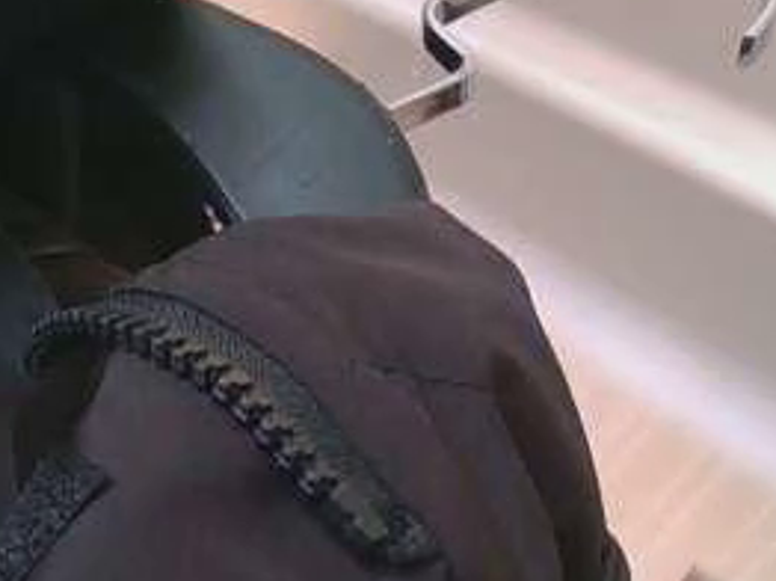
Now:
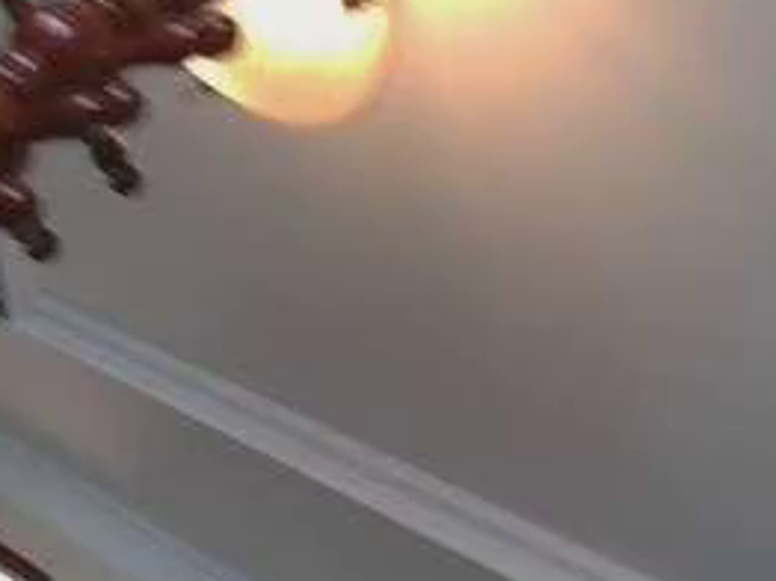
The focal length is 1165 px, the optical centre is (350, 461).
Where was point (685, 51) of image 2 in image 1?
out of view
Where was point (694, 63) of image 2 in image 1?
out of view
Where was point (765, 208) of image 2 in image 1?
out of view
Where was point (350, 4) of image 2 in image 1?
out of view
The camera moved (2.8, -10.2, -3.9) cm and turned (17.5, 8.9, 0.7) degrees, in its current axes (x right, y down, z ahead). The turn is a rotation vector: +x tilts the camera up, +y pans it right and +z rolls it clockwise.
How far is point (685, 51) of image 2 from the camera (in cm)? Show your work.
In image 1: out of view, so can't triangulate
Estimated depth ≈ 181.6 cm
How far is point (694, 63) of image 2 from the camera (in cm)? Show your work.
In image 1: out of view, so can't triangulate
Estimated depth ≈ 182.0 cm
